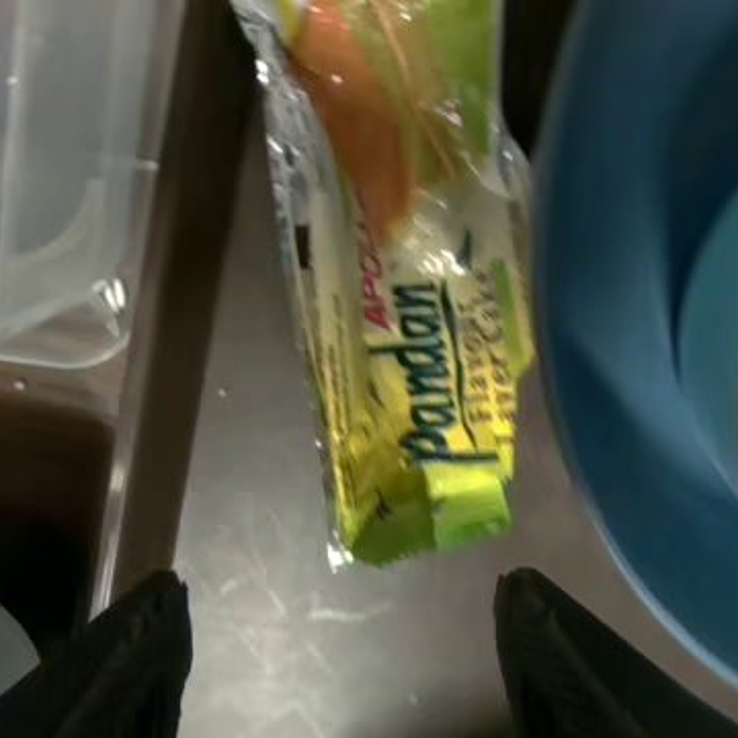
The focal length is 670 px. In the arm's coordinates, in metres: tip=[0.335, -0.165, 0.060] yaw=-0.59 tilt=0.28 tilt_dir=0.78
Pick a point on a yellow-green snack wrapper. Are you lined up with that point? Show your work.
Yellow-green snack wrapper: pixel (398, 160)
Spot straight below the gripper: (322, 504)
Gap right in the picture ≈ 0.016 m
Gap up in the picture ≈ 0.068 m
Picture right, in the arm's axes = (cos(yaw), sin(yaw)) = (cos(-0.59), sin(-0.59)) = (0.831, -0.556)
Picture up, in the arm's axes = (-sin(yaw), cos(yaw)) = (0.556, 0.831)
Move = gap right × picture right + gap up × picture up = 0.016 × (0.831, -0.556) + 0.068 × (0.556, 0.831) = (0.051, 0.048) m
Goal = tip + move = (0.335, -0.165) + (0.051, 0.048) = (0.386, -0.117) m
Length of the move = √(0.051² + 0.048²) = 0.070 m
Lined up (within 0.02 m)? 0.070 ≥ 0.02, so no
